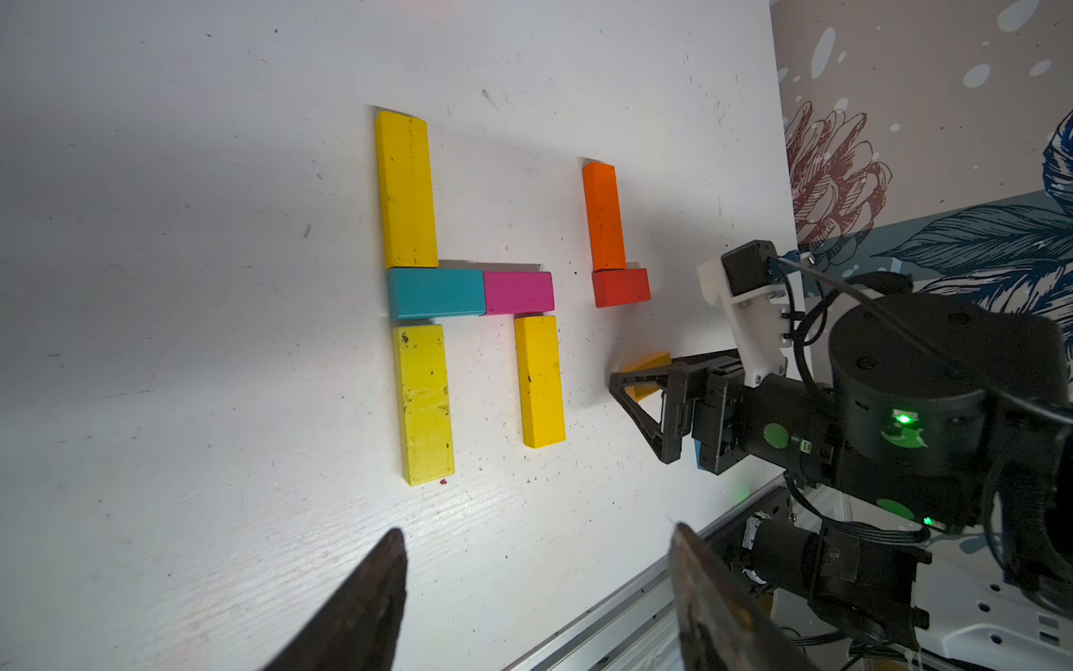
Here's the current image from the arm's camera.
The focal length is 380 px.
The estimated width of the golden yellow block at (404, 161) is 3.1 cm.
The depth of the pink block at (516, 292) is 27.0 cm.
Side to side, the width of the long yellow block at (534, 329) is about 3.1 cm.
Taking its longest dimension, the golden yellow block at (404, 161) measures about 8.8 cm.
Comparing how far the golden yellow block at (404, 161) and the long yellow block at (534, 329) are from the camera, the farther is the long yellow block.
